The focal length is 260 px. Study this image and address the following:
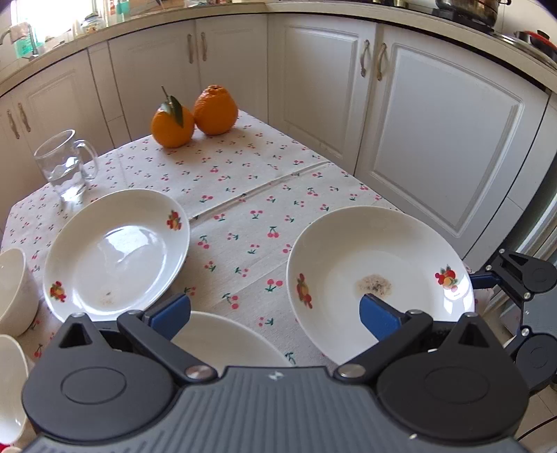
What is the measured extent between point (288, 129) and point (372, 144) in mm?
525

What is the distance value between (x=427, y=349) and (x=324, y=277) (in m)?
0.15

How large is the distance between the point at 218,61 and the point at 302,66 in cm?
38.6

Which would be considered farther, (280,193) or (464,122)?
(464,122)

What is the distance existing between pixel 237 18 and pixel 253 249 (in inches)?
46.01

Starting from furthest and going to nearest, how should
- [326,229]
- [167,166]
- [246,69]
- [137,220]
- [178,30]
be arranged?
[246,69] → [178,30] → [167,166] → [137,220] → [326,229]

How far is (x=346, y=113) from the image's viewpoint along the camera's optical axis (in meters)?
0.92

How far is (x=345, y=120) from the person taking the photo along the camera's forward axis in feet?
3.10

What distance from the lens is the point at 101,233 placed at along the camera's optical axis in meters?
0.27

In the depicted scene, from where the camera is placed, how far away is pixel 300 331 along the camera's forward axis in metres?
0.21

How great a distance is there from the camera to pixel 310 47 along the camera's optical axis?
0.87 m

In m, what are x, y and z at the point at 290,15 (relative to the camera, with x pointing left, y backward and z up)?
(-0.064, -0.831, 0.956)

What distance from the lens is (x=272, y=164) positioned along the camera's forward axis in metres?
0.37

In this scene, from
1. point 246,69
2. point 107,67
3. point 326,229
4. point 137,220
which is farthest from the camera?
point 246,69

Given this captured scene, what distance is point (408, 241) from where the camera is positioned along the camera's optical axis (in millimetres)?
251

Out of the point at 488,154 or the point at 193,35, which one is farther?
the point at 193,35

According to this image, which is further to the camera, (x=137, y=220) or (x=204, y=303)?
(x=137, y=220)

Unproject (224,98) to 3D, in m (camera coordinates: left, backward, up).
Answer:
(0.087, -0.394, 0.231)

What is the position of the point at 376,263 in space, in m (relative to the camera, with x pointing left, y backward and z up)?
(-0.102, -0.248, -0.029)

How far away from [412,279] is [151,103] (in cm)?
114.8

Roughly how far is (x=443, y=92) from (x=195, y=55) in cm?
97.9

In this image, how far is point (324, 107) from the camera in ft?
3.29

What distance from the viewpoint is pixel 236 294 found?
229mm
